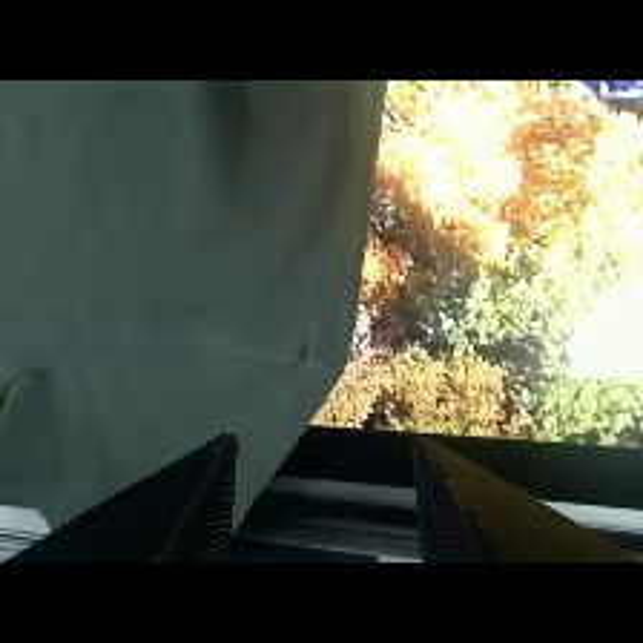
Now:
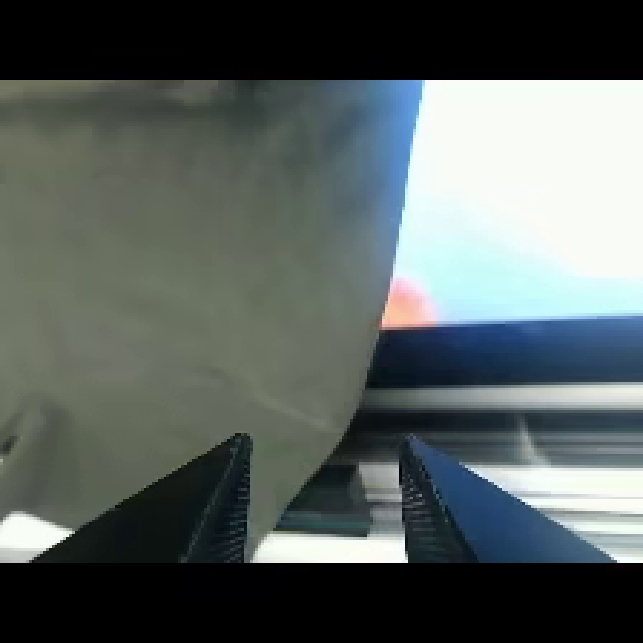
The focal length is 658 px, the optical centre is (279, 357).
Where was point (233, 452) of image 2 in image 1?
on the gripper
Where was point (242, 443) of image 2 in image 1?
on the gripper
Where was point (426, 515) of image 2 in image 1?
on the gripper
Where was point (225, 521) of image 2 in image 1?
on the gripper
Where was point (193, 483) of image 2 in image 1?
on the gripper
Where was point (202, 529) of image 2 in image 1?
on the gripper
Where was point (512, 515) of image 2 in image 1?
on the gripper
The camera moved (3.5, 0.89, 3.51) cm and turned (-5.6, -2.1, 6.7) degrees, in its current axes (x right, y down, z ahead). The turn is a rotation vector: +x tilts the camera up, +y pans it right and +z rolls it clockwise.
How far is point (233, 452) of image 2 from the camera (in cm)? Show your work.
Match in image 1: it moves with the camera, so can't triangulate
Estimated depth: about 15.1 cm
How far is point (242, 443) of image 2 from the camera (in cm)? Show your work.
Match in image 1: it moves with the camera, so can't triangulate
Estimated depth: about 15.8 cm
